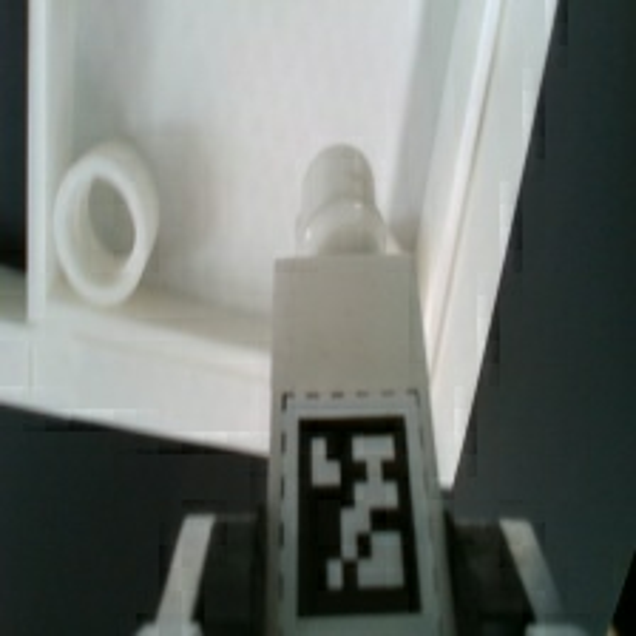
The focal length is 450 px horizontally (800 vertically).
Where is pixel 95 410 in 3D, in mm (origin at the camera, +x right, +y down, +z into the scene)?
(-91, 22, 180)

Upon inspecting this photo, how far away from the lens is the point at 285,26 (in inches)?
7.31

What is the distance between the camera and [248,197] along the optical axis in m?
0.20

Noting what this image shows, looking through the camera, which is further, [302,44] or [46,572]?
[46,572]

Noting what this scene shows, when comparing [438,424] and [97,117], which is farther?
[438,424]

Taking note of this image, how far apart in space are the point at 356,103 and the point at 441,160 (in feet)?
0.13

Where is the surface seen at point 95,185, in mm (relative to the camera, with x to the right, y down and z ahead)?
(-92, -29, 182)

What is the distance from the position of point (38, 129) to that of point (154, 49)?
4.6 centimetres

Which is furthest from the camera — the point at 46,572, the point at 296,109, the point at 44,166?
the point at 46,572

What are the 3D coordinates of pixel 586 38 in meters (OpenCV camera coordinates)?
(0.122, -0.072, 0.208)

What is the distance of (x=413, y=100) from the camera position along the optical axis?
0.653 feet

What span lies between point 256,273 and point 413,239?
7.3cm

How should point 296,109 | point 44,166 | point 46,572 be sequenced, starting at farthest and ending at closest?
1. point 46,572
2. point 296,109
3. point 44,166

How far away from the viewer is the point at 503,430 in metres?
0.25

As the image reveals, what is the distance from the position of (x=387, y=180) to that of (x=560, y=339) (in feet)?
0.36

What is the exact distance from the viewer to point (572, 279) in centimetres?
23.2

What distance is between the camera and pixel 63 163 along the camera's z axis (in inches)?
6.97

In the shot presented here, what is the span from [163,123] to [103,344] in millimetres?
56

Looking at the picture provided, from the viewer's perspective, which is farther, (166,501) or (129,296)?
(166,501)

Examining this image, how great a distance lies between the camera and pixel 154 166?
0.617 feet

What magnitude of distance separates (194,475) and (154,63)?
4.38 inches

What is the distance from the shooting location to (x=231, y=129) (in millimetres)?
190

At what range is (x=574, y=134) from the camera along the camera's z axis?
8.52 inches
